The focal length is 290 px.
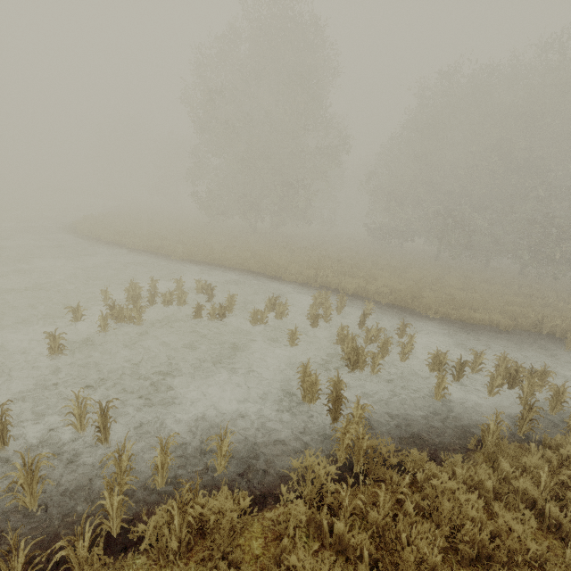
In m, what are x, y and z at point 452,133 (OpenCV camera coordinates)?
(15.72, -14.29, 26.83)

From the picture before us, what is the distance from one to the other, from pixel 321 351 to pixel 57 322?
757cm

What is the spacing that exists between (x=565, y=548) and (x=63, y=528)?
589cm

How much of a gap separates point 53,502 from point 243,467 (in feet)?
7.65

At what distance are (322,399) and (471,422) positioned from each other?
311cm

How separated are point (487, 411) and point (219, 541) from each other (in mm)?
6361

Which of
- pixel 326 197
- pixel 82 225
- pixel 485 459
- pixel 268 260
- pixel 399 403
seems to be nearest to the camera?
pixel 485 459

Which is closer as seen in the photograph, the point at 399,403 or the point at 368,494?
the point at 368,494

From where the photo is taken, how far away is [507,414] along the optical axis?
641 cm

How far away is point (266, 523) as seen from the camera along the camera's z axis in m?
3.50

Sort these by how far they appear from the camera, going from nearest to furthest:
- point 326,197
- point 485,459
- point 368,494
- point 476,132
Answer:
point 368,494
point 485,459
point 476,132
point 326,197

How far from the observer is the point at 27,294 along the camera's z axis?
9.57m

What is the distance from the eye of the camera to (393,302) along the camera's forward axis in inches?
521

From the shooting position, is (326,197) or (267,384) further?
(326,197)

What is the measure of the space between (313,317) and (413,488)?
220 inches

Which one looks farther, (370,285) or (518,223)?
(518,223)

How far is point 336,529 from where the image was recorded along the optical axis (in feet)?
10.8

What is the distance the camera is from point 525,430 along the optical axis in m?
5.63

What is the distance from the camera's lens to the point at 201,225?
29750 mm

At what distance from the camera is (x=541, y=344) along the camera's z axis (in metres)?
10.9
